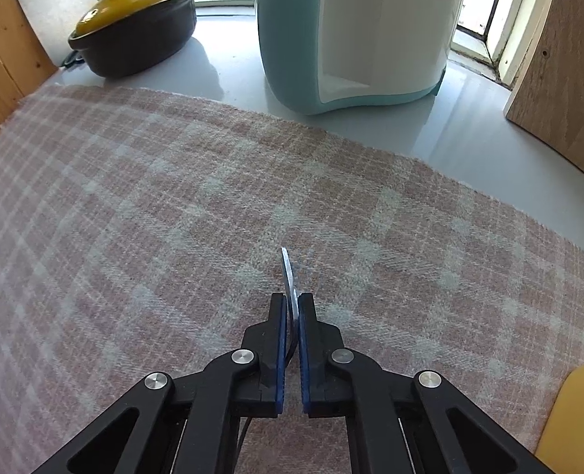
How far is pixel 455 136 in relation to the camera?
182mm

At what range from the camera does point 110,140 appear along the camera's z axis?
0.631 feet

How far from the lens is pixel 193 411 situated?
5.6cm

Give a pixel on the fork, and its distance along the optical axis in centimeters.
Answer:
(288, 272), 13.6 centimeters

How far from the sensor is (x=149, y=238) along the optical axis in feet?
0.498

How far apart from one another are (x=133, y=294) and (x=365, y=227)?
5.29 inches

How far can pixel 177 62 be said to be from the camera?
246 millimetres

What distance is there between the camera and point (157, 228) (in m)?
0.154

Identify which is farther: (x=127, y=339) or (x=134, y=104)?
(x=134, y=104)

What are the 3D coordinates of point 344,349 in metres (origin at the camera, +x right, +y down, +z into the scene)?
(0.017, 0.036, 0.084)

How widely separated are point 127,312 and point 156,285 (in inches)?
0.96

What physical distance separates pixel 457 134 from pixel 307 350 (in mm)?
198

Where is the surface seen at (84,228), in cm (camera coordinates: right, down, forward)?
(-14.4, -0.5, 15.7)

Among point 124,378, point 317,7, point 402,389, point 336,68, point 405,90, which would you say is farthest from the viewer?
point 405,90

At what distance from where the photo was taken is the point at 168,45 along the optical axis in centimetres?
23.7

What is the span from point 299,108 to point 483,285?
0.153 meters

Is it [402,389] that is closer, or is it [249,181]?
[402,389]

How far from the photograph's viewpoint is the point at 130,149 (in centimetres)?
18.5
